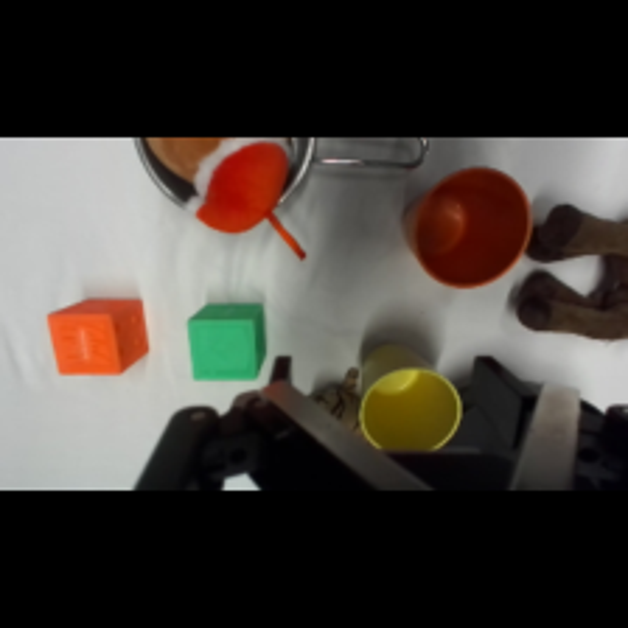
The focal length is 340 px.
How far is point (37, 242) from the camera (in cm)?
32.3
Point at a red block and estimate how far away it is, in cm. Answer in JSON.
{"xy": [96, 337], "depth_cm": 29.5}
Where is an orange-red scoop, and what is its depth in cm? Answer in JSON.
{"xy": [245, 189], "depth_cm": 22.4}
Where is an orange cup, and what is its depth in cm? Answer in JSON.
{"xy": [469, 225], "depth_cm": 30.2}
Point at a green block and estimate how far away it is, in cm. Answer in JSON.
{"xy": [225, 340], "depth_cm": 29.5}
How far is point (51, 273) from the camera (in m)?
0.330
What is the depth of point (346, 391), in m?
0.347
